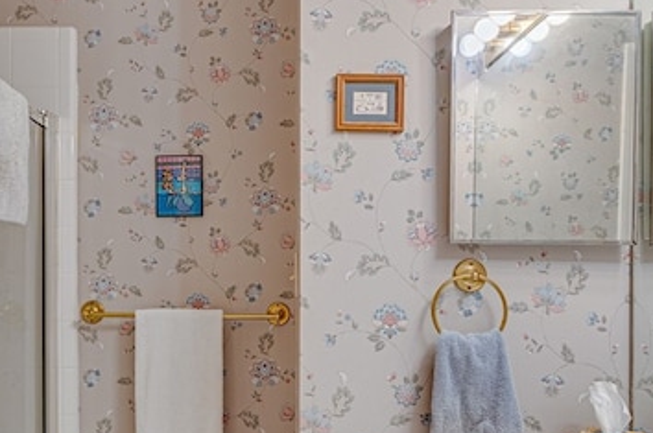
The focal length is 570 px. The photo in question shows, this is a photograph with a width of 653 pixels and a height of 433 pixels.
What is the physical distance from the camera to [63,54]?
5.61 feet

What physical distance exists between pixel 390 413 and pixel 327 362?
0.60ft

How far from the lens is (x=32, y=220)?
4.99 feet

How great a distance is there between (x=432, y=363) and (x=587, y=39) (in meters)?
0.80

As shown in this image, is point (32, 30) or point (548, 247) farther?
point (32, 30)

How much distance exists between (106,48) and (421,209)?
1.11 metres

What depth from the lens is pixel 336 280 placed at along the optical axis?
1.29 metres

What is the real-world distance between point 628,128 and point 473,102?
0.35 meters

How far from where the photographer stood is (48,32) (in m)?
1.71

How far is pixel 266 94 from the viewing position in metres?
1.77

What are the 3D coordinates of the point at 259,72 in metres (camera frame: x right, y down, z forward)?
(-0.21, -0.44, 1.77)

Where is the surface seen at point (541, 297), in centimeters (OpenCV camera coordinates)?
(48, 19, 134)

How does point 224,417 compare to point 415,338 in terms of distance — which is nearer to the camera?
point 415,338

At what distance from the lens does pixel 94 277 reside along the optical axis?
1.69m

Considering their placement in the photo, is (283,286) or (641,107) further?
(283,286)

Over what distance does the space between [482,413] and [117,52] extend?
1442 mm

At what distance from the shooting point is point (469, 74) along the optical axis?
1.33 metres

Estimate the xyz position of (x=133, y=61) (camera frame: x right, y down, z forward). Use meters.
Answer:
(-0.60, -0.47, 1.74)

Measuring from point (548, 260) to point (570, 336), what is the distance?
18cm

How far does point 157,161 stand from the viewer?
67.9 inches

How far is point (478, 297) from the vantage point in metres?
1.32
